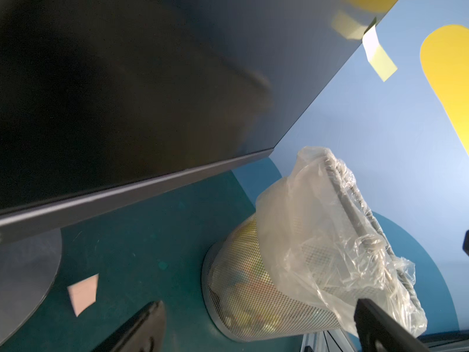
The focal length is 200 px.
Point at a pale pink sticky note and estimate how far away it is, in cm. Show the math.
Pixel: (82, 291)
Endpoints: (81, 281), (91, 304)
Size in pixels = sqrt((91 - 81)**2 + (304 - 281)**2) = 25 px
True size ~ 2.6 cm
Distance from the camera = focal length * true size / size in pixels = 200 * 2.6 / 25 = 20.8 cm
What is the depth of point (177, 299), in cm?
28.5
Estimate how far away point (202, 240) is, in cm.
36.6
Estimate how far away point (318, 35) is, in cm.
14.4
